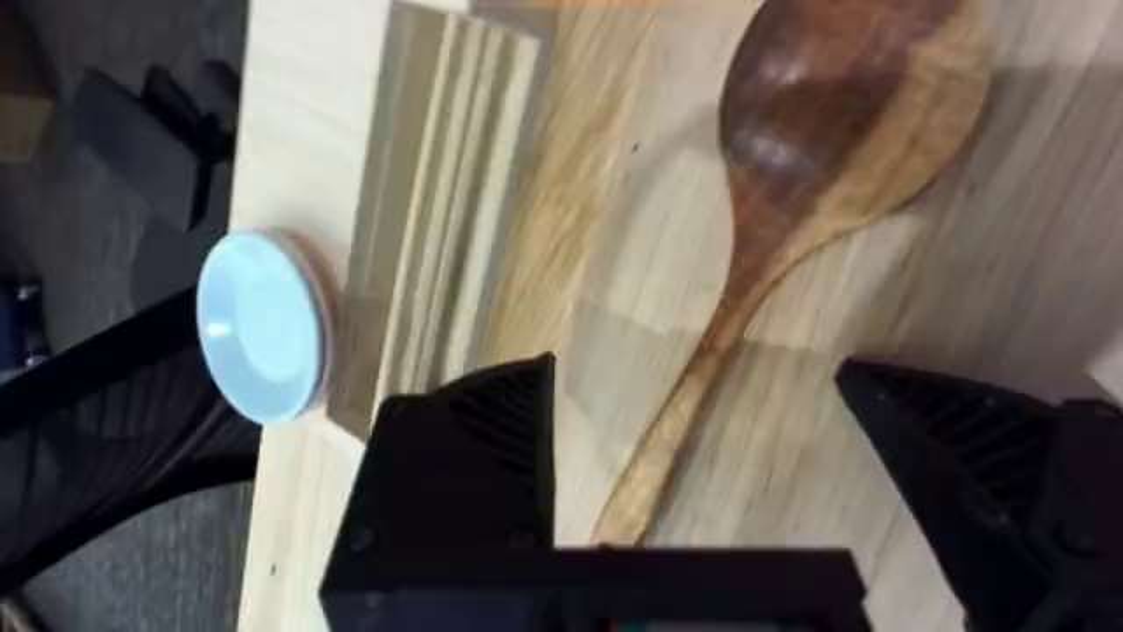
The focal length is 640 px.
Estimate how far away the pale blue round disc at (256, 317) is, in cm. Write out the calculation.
Real span ≈ 7.8 cm
Edge pixels: (232, 234), (287, 421)
Apparent span = √((287 - 232)² + (421 - 234)²) = 195 px
Depth = focal length · real span / apparent span = 640 · 7.8 / 195 = 25.6 cm
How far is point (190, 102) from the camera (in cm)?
70.1
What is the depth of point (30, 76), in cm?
224.1
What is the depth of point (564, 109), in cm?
24.6
